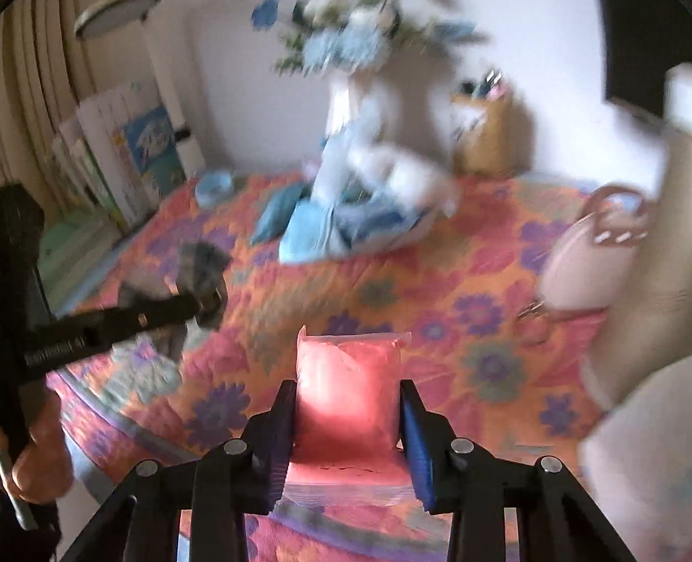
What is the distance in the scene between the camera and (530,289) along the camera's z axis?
0.713 ft

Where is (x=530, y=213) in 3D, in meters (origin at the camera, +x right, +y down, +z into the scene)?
(0.214, -0.084, 0.303)

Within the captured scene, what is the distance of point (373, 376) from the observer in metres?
0.09

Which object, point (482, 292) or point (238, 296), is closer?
point (482, 292)

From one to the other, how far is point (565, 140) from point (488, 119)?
6.79 inches

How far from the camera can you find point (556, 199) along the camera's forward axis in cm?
32.0

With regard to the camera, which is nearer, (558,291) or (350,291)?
(558,291)

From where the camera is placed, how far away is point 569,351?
167 millimetres

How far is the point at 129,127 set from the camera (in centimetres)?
42.5

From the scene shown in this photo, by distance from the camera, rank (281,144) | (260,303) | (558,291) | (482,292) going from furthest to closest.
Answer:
1. (281,144)
2. (260,303)
3. (482,292)
4. (558,291)

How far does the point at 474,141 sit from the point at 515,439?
0.36 m

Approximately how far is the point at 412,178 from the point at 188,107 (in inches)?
22.88

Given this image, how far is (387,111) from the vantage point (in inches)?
17.27

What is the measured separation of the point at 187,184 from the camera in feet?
1.67

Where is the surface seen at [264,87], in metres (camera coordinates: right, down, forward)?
(-0.147, -0.358, 0.461)

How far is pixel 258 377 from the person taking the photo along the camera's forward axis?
19.6 cm

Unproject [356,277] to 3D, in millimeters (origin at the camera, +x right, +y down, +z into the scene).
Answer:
(9, -3, 260)

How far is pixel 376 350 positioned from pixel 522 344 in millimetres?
142

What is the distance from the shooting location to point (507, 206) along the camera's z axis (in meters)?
0.32

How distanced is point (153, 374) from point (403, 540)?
0.22m

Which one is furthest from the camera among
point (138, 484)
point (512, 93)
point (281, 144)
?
point (281, 144)

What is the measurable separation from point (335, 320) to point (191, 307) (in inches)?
4.19

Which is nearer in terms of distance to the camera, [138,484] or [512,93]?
[138,484]
